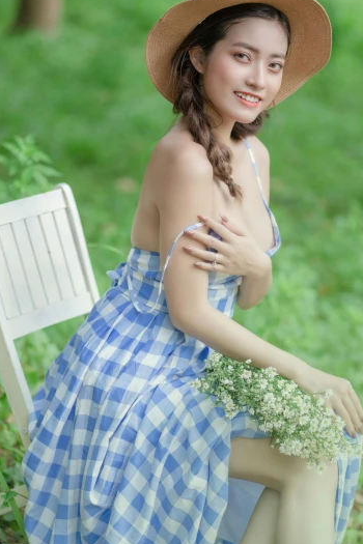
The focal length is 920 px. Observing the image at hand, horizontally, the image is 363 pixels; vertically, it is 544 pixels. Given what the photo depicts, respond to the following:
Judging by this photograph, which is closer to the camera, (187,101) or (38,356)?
(187,101)

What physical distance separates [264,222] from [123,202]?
301 centimetres

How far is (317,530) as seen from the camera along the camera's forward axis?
7.00 feet

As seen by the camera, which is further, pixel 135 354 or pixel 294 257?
pixel 294 257

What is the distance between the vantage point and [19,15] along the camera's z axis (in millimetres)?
8599

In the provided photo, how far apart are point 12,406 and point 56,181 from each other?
9.98 ft

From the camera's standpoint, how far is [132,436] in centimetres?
231

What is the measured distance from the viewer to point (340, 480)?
231cm

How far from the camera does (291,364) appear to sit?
2.25m

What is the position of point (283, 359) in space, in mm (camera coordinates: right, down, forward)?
(253, 216, 2259)

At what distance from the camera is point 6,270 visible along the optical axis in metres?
2.60

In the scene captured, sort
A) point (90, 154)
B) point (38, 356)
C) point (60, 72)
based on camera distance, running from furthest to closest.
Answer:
1. point (60, 72)
2. point (90, 154)
3. point (38, 356)

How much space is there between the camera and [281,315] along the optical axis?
4.09m

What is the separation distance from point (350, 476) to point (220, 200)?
31.2 inches

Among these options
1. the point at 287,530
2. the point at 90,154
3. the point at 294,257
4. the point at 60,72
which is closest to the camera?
the point at 287,530

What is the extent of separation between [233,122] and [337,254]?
9.49 feet

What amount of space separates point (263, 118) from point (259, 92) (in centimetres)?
27

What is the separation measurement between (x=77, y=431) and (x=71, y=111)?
4.94 metres

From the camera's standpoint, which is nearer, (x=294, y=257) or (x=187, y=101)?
(x=187, y=101)

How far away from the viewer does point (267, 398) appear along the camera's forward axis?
215cm

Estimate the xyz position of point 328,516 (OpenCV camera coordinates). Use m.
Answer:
(0.35, 0.59, 2.17)

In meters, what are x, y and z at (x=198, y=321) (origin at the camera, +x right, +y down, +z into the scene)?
(0.04, 0.12, 2.26)

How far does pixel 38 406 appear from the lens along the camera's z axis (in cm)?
262
